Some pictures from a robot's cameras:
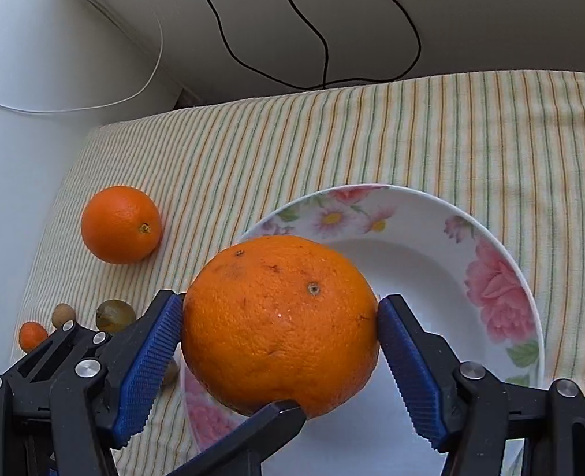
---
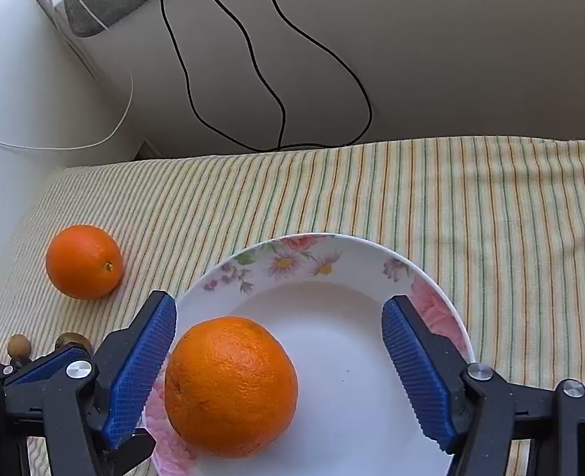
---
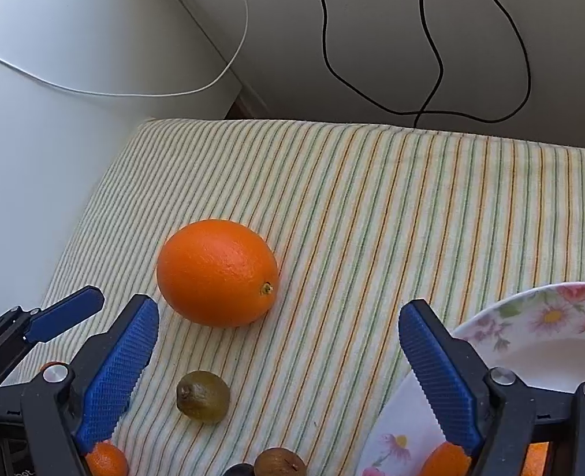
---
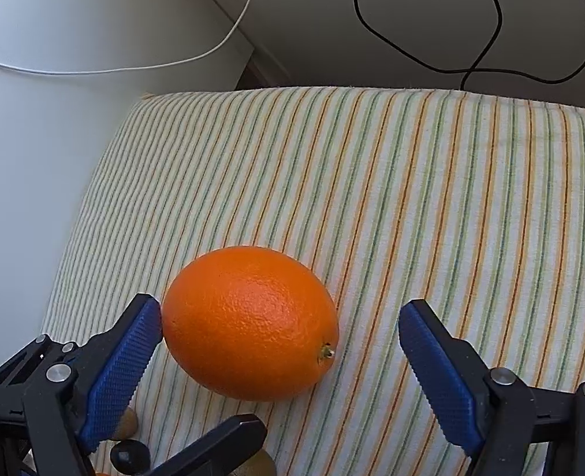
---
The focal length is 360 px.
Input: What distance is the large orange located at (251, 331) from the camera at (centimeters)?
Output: approximately 11.3cm
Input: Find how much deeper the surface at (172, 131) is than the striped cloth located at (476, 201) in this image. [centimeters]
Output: approximately 11.7cm
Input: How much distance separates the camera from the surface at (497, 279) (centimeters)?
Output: approximately 12.4cm
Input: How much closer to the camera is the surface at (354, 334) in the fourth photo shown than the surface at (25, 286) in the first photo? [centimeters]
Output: 24.8cm
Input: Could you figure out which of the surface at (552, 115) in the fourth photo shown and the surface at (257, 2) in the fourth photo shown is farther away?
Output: the surface at (257, 2) in the fourth photo shown
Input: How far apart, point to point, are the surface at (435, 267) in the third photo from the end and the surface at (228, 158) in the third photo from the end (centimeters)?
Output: approximately 20.5cm
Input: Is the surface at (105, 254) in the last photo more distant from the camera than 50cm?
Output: no
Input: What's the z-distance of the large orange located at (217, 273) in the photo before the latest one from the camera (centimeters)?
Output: approximately 18.3cm
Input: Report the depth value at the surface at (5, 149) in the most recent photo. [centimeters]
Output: approximately 21.5cm
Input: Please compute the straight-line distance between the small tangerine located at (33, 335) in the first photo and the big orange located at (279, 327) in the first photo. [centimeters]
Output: approximately 34.4cm
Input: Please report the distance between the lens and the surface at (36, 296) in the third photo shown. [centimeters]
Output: approximately 32.5cm
